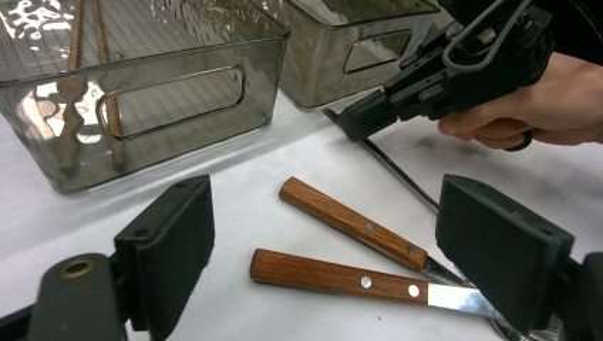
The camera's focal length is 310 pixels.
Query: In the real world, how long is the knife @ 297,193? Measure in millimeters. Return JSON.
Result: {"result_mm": 126}
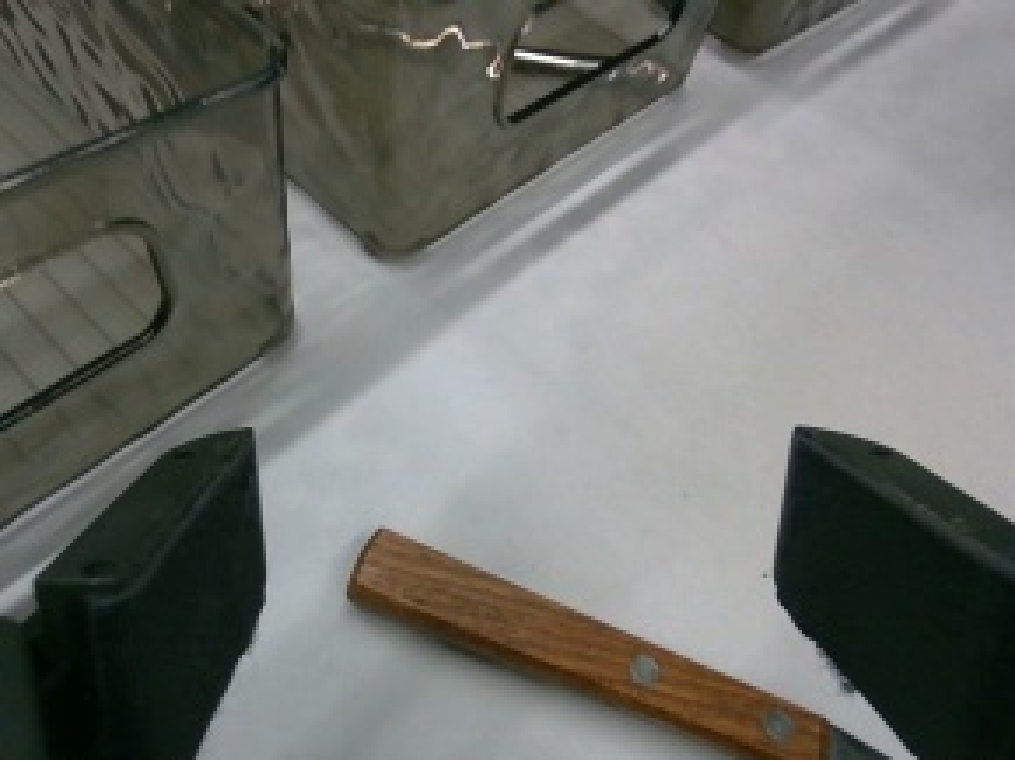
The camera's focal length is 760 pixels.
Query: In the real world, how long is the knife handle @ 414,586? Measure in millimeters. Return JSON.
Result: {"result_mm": 98}
